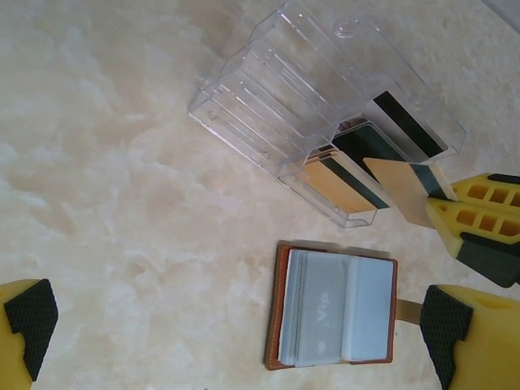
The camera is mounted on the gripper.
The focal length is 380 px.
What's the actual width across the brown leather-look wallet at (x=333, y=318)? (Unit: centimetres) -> ~10.0cm.
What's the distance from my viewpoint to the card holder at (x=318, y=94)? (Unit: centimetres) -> ~37.1cm.
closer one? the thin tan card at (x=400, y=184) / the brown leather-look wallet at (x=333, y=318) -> The thin tan card.
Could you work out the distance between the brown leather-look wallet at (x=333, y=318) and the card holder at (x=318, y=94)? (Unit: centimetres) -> ~21.2cm.
